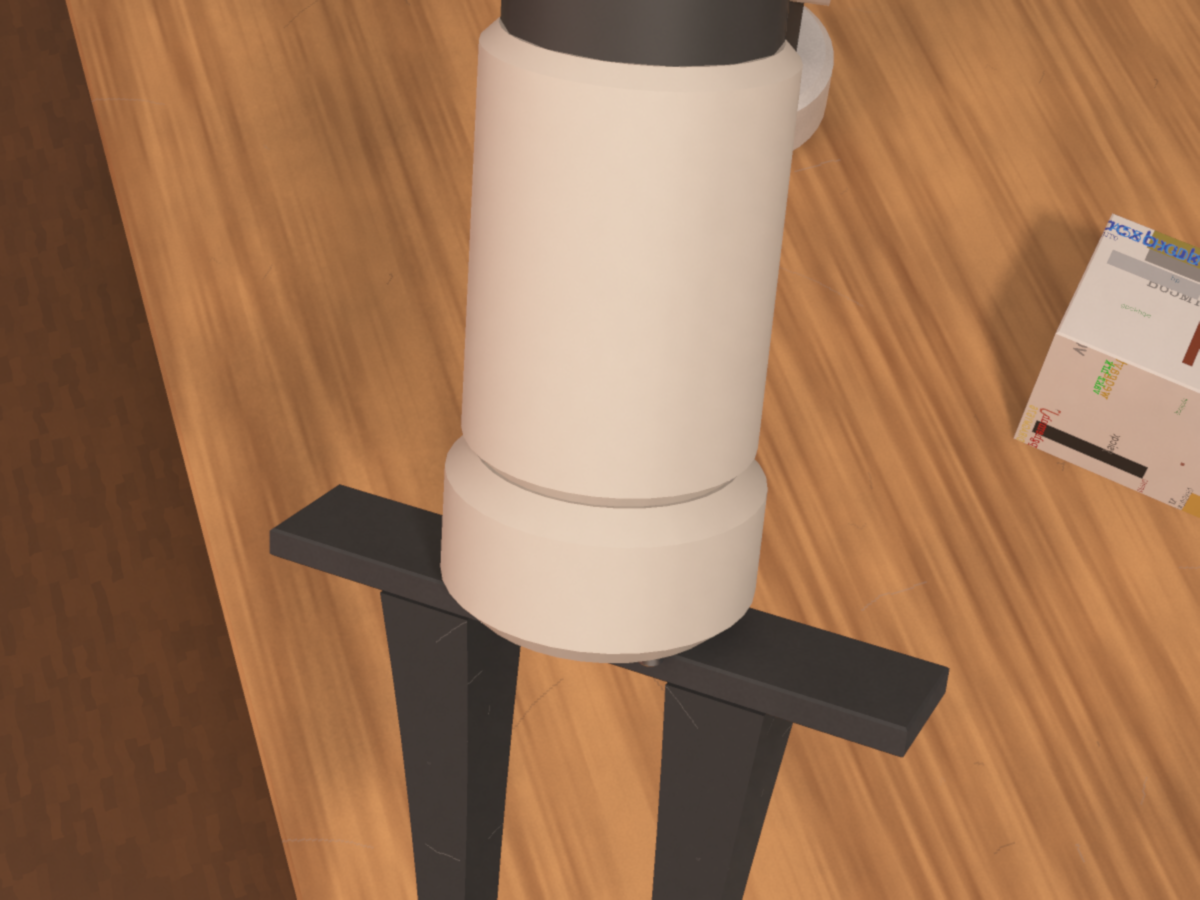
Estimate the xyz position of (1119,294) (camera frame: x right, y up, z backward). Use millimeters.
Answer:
(193, 58, -728)

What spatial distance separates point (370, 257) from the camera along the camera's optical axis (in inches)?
32.48

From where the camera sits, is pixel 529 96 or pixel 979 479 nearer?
pixel 529 96

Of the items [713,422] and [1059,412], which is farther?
[1059,412]

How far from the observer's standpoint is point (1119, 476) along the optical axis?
2.533 feet

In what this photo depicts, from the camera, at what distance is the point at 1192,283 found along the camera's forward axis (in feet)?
2.398

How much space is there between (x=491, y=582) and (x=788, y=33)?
525 millimetres

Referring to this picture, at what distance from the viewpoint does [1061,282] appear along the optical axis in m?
0.825

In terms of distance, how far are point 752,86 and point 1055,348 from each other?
0.454 metres

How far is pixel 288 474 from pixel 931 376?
0.263 meters

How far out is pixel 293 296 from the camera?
81.4 centimetres

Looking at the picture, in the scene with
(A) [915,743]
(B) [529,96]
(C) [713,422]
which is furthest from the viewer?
(A) [915,743]

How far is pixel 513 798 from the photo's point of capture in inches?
27.83

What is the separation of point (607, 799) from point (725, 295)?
16.71 inches

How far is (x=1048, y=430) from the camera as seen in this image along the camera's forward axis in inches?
30.32

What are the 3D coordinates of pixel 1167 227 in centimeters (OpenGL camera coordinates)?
(24.4, 9.6, -84.1)

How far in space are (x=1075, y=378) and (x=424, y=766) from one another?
42.3 cm

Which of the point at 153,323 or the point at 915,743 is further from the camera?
the point at 153,323

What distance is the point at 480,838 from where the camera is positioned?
390 millimetres

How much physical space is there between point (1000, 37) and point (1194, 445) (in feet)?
0.816

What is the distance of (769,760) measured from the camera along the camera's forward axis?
1.162ft

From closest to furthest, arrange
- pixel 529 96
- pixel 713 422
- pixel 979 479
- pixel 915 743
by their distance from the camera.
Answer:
pixel 529 96
pixel 713 422
pixel 915 743
pixel 979 479

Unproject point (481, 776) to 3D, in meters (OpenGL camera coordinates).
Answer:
(-0.023, -0.064, -0.382)
